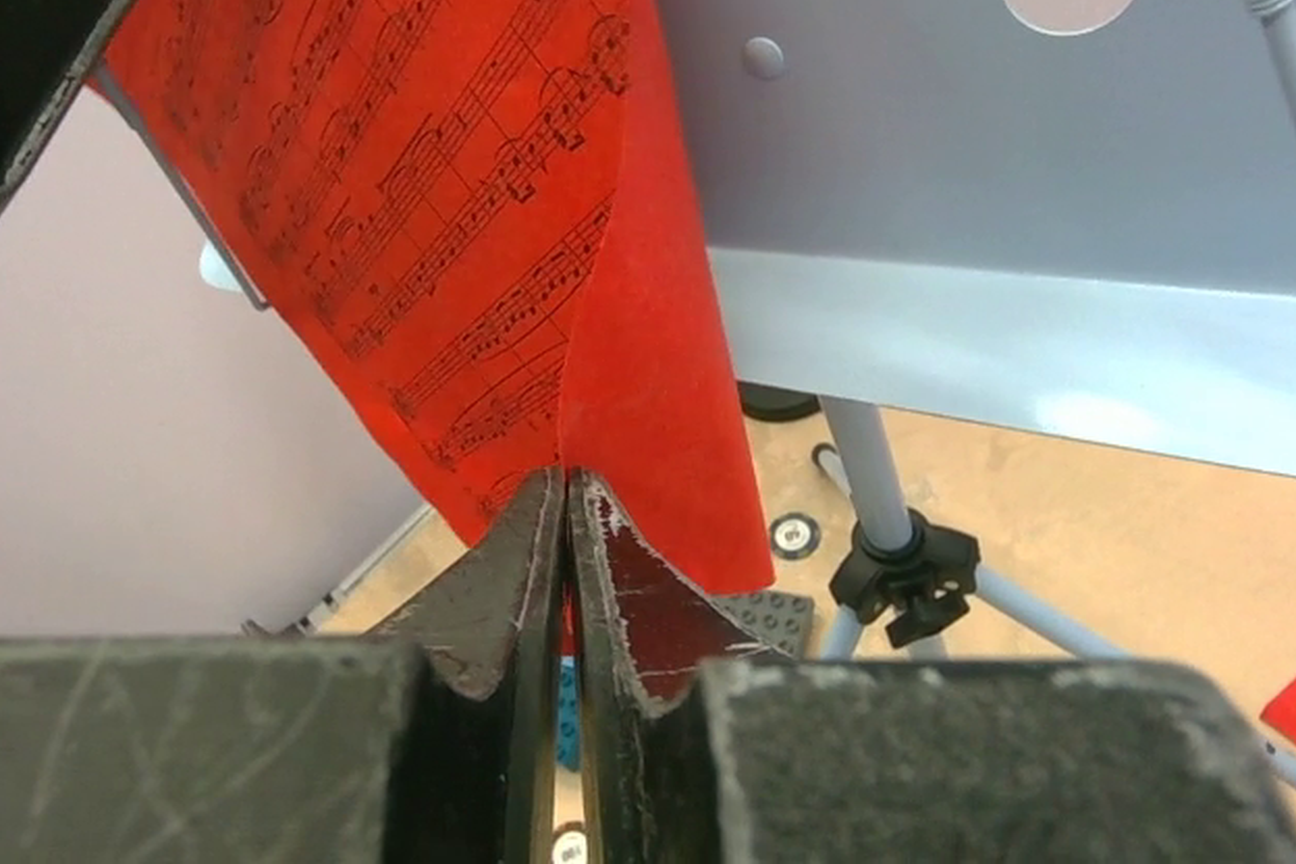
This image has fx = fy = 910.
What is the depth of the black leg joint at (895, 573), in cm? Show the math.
True span ≈ 5.0 cm
Edges: (850, 553), (967, 606)
Apparent span = √((967 - 850)² + (606 - 553)²) = 128 px
Distance from the camera = focal length · true span / apparent span = 910 · 5.0 / 128 = 35.5 cm
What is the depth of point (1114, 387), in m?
0.16
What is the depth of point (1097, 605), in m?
0.56
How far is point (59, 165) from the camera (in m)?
0.60
